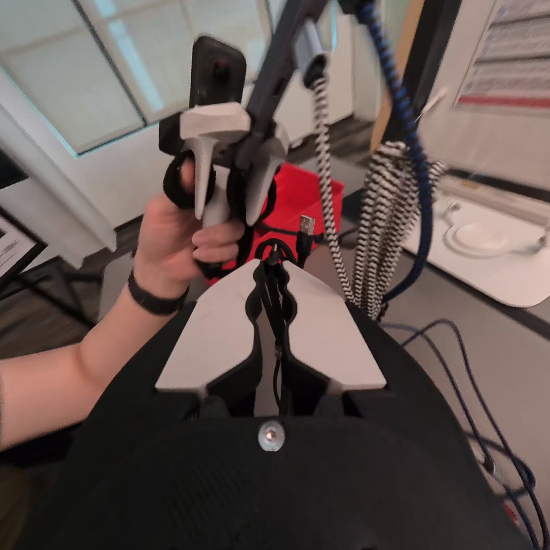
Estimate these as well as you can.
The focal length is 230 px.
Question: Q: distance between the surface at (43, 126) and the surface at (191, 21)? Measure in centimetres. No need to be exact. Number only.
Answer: 156

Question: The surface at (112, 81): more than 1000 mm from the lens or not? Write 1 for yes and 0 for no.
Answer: 1

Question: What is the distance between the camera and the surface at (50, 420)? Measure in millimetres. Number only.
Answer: 294

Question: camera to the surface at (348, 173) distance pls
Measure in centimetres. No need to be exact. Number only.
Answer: 64

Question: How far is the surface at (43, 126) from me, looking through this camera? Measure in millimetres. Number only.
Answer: 1928

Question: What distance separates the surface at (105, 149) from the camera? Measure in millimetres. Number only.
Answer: 2177

